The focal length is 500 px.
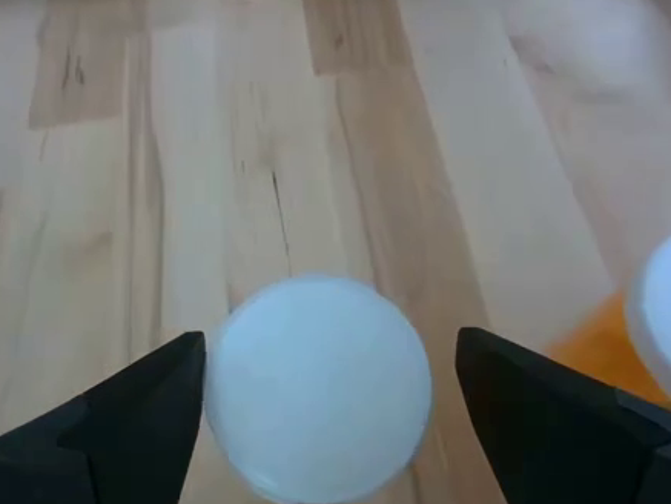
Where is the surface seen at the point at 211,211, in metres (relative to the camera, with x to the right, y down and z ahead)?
(-0.049, -0.016, 0.190)

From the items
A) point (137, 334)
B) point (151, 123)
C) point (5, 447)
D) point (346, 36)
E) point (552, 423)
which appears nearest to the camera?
point (5, 447)

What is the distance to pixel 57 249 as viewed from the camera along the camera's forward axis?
0.183m

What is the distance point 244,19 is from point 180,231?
0.119m

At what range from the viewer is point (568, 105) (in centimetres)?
21.3

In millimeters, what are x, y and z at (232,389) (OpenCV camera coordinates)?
(-20, 27, 95)

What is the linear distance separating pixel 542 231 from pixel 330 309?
0.373 feet

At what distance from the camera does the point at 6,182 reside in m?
0.198

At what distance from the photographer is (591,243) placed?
0.184m

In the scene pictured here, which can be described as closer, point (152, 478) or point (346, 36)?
point (152, 478)

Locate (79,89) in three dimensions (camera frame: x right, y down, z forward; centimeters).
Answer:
(-12.0, -7.6, 22.1)

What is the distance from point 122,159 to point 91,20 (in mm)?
94

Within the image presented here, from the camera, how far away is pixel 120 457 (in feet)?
0.205

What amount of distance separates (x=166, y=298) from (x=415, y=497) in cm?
10.4

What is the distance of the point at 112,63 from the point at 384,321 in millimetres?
201

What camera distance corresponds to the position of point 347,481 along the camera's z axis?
8.9cm

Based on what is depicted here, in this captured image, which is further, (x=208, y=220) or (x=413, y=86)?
(x=413, y=86)

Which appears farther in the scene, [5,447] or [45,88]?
[45,88]

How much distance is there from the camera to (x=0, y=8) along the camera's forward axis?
24.9 centimetres

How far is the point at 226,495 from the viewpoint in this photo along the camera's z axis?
0.145m

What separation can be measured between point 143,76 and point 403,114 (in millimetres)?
120

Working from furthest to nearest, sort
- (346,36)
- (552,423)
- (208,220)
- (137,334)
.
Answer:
(346,36)
(208,220)
(137,334)
(552,423)

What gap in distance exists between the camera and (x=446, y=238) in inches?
7.28
